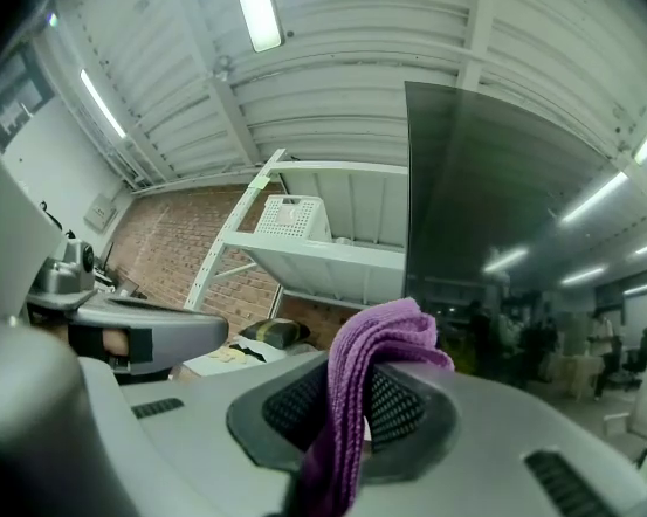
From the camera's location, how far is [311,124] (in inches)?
58.79

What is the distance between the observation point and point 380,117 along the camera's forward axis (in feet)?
4.091

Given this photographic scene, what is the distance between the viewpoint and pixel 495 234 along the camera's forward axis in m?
0.111

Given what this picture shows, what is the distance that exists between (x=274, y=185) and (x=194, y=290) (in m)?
1.569

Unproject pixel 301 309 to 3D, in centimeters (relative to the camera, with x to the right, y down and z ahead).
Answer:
(-14.7, 32.6, 110.9)

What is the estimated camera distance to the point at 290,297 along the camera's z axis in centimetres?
115.8

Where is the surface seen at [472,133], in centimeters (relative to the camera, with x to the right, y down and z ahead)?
(20.0, -18.1, 16.6)

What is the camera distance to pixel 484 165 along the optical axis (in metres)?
0.141

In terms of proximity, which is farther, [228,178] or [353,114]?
[228,178]

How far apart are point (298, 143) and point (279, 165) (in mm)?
1219

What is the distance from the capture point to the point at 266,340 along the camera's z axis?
2.291ft

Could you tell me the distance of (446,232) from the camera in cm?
12.5

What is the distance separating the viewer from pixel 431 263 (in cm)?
11.9

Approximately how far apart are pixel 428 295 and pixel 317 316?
102.0 centimetres

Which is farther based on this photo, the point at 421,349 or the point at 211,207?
the point at 211,207

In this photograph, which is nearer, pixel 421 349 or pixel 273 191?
pixel 421 349

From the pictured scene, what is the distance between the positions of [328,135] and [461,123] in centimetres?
171.3

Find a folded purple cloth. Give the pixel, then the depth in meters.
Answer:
(359,383), 0.077 meters
